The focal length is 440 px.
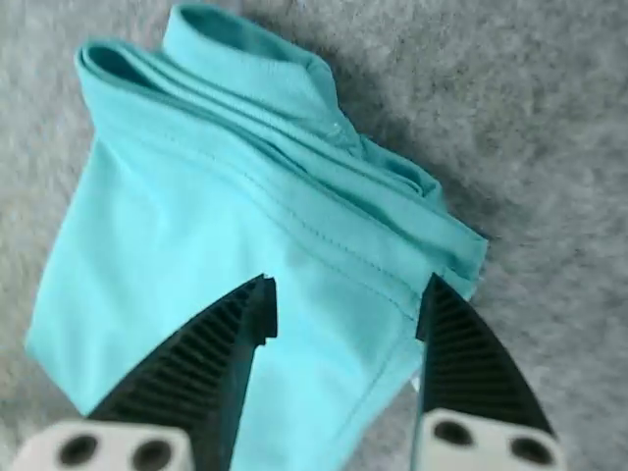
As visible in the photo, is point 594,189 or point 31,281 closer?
point 594,189

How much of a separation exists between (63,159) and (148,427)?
7.35 inches

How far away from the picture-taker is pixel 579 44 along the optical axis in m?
0.126

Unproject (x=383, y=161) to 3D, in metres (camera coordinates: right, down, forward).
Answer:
(0.026, -0.023, 0.152)

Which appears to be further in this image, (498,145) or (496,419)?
(498,145)

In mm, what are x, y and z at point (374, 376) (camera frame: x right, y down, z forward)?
(24, 53, 160)

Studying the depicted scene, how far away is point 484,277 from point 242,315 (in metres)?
0.082

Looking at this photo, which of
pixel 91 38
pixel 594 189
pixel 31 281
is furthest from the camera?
pixel 31 281

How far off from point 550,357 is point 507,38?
99mm

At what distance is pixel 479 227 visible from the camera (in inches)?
5.72

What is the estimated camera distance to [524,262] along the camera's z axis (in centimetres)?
14.1

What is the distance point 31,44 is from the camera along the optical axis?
0.217 metres

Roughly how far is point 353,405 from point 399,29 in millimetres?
134

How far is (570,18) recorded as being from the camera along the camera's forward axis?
126 millimetres

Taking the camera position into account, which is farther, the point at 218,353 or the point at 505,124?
the point at 505,124

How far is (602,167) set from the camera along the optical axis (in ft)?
0.421

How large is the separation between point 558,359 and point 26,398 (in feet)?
0.987

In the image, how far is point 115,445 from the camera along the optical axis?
7.3 cm

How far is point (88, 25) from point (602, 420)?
249mm

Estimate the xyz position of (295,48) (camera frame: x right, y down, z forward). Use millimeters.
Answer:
(-4, -62, 154)

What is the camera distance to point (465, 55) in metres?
0.139

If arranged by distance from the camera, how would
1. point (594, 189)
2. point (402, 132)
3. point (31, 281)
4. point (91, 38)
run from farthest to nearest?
1. point (31, 281)
2. point (91, 38)
3. point (402, 132)
4. point (594, 189)

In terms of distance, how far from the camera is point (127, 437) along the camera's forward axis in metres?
0.075
